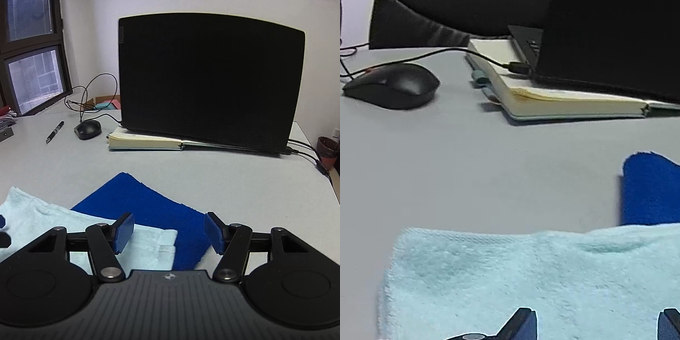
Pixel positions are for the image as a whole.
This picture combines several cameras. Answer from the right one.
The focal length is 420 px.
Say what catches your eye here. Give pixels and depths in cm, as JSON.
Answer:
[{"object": "grey table", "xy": [364, 184], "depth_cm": 29.3}, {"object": "light blue towel", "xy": [644, 285], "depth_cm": 19.5}]

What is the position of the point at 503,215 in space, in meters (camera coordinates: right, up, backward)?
(-0.005, -0.029, -0.271)

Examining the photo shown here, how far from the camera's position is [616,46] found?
0.386 meters

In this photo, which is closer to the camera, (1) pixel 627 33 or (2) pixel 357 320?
(2) pixel 357 320

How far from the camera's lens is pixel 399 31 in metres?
0.789

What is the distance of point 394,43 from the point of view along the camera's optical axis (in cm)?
79.4

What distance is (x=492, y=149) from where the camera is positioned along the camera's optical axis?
1.125 feet

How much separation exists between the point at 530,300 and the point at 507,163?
0.154 meters

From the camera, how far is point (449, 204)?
0.913ft

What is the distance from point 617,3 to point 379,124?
0.243 m

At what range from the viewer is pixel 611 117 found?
0.411 m

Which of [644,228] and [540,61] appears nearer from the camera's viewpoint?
[644,228]

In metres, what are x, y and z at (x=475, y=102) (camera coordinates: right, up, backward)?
(-0.036, 0.068, -0.420)

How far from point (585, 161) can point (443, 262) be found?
0.579ft

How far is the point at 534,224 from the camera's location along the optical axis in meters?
0.266

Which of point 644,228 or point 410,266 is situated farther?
point 644,228

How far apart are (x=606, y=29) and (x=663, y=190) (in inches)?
7.05

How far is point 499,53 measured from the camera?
48.7cm
